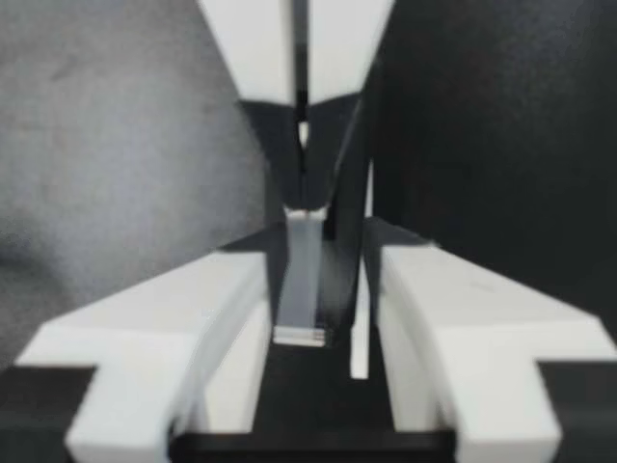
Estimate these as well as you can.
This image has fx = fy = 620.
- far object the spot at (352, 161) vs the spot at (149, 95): the spot at (149, 95)
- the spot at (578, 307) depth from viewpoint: 34.5 cm
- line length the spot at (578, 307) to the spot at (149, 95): 28.4 cm
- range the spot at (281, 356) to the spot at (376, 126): 14.8 cm
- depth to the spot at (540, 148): 34.9 cm
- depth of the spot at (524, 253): 34.9 cm
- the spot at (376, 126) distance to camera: 36.2 cm
